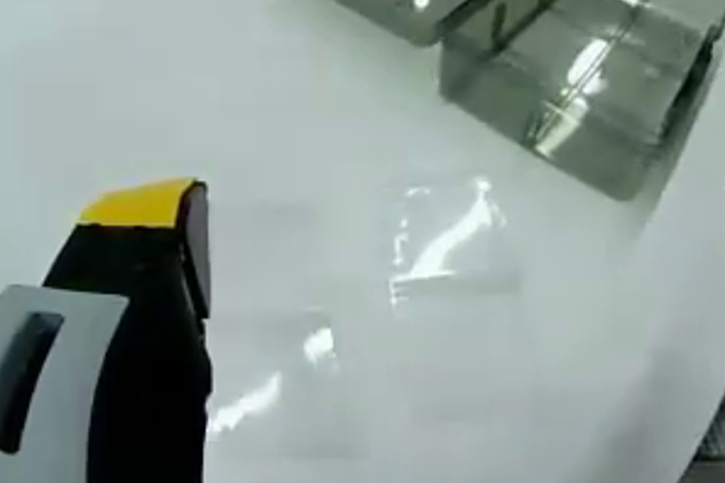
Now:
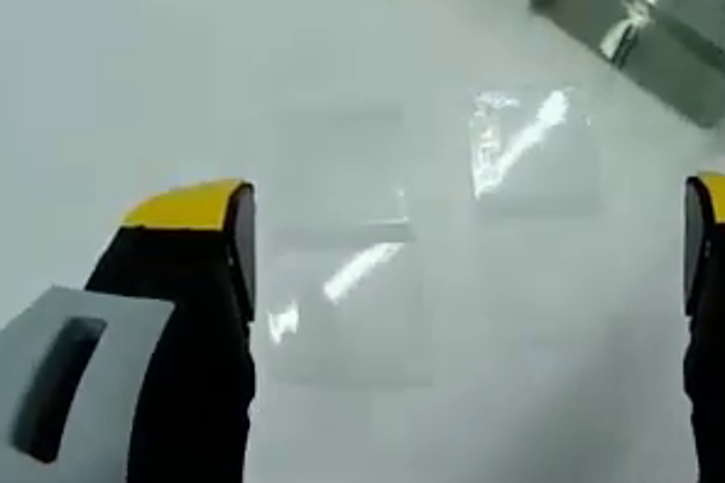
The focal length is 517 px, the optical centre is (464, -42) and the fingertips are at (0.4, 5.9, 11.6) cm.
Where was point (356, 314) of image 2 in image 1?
[287, 399]
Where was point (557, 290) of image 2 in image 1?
[478, 372]
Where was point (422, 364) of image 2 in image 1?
[352, 443]
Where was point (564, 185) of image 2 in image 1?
[480, 269]
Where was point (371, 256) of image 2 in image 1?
[297, 344]
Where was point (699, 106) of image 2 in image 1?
[615, 179]
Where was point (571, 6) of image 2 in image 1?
[483, 90]
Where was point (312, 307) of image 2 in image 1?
[245, 401]
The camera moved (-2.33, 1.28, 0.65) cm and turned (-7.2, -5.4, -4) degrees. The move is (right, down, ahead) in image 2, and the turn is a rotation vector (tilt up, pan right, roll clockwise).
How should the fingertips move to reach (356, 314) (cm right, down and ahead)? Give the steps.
Same point in image 1: (287, 399)
Lens distortion: too large to triangulate
Depth: about 13.8 cm
Right of the camera: about -3.5 cm
Down from the camera: about 11.7 cm
From the fingertips = (right, down, depth) - fingertips = (-3.5, 11.7, 13.8) - (0.4, 5.9, 11.6) = (-3.9, 5.8, 2.2) cm
Between the fingers? no
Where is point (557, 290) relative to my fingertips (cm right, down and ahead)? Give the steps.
Same point in image 1: (478, 372)
Lens distortion: too large to triangulate
Depth: about 15.1 cm
Right of the camera: about 3.2 cm
Down from the camera: about 11.6 cm
From the fingertips = (right, down, depth) - fingertips = (3.2, 11.6, 15.1) - (0.4, 5.9, 11.6) = (2.8, 5.7, 3.5) cm
Between the fingers? no
